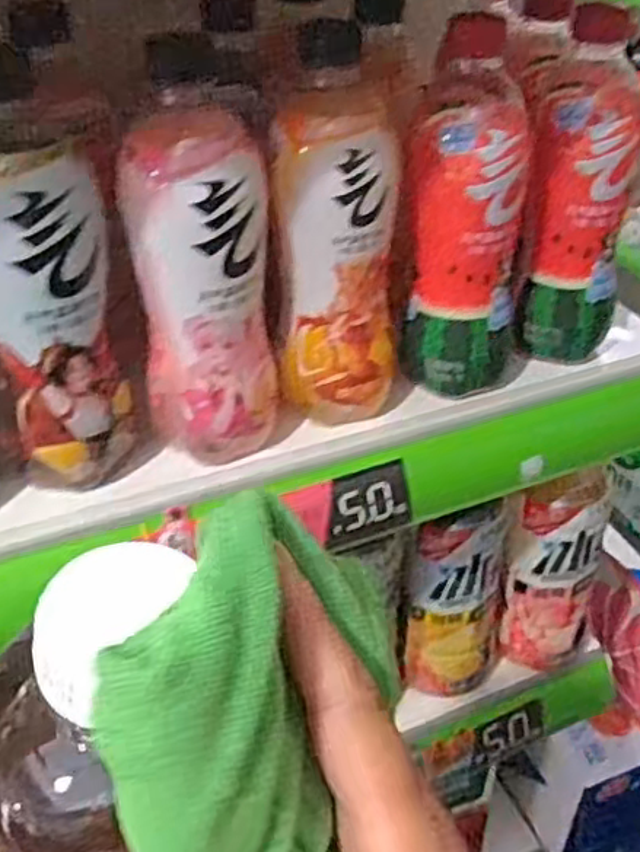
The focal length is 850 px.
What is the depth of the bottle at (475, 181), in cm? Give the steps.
Edges: (487, 11), (445, 397)
Real size: about 21.4 cm
Size in the image = sqrt((487 - 445)^2 + (397 - 11)^2) = 388 px
Depth = focal length * real size / size in the image = 850 * 21.4 / 388 = 46.9 cm
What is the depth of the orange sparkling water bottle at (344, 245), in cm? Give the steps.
Edges: (334, 16), (334, 425)
Real size: about 21.7 cm
Size in the image = 425 - 16 = 409 px
Depth = focal length * real size / size in the image = 850 * 21.7 / 409 = 45.1 cm
